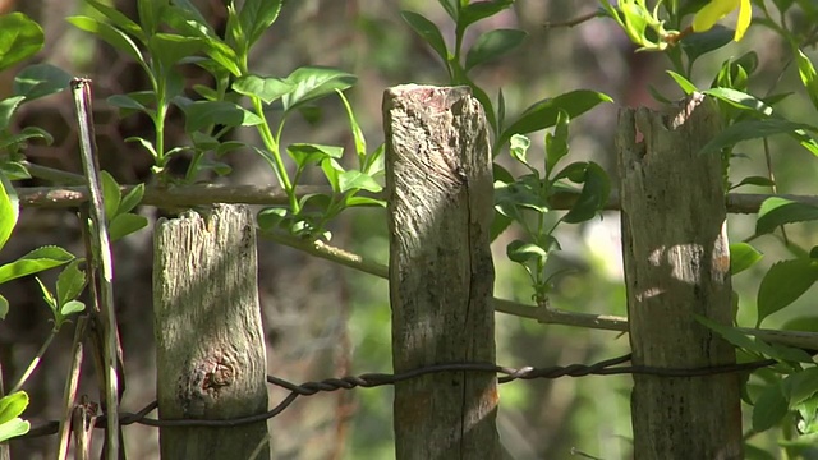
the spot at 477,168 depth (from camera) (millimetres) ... 859
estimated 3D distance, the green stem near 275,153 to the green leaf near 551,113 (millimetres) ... 145
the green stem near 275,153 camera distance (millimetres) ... 910
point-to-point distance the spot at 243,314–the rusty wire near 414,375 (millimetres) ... 88
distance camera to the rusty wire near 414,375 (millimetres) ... 856
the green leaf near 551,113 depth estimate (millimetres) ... 922
